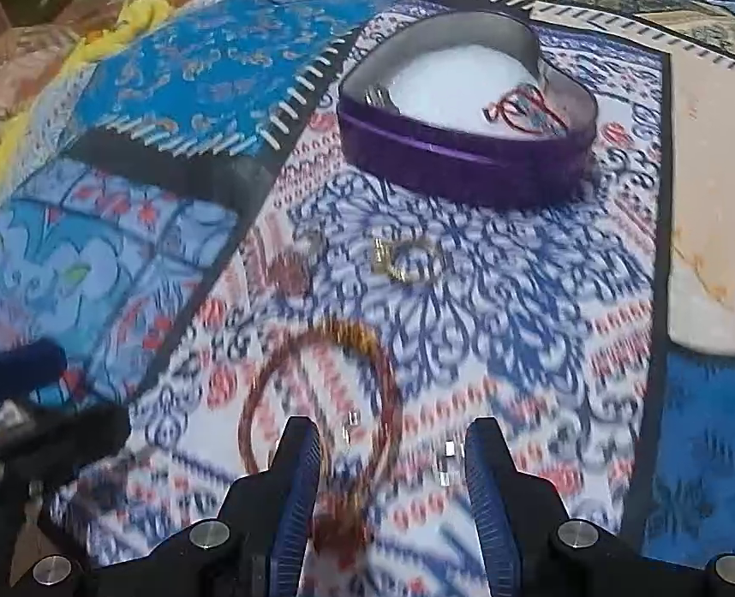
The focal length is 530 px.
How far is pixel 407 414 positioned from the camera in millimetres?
149

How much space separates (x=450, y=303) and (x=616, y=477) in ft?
0.248

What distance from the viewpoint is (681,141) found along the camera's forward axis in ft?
0.674

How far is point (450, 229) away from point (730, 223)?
0.118 metres

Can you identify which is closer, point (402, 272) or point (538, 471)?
point (538, 471)

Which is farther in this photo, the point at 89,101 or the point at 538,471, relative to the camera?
the point at 89,101

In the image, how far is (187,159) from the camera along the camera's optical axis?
24.2 centimetres

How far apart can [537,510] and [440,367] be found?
7.6 cm

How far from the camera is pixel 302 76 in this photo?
254 millimetres

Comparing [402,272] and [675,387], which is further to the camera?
[402,272]

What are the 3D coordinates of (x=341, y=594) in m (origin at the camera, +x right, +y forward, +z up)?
(-0.007, 0.118, -0.074)

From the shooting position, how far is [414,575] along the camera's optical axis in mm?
118

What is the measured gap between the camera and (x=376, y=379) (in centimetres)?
15.9

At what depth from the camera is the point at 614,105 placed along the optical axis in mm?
222

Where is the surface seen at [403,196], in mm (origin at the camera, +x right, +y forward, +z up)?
(14, 203, 40)

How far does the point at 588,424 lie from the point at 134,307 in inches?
6.78

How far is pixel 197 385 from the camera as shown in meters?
0.175

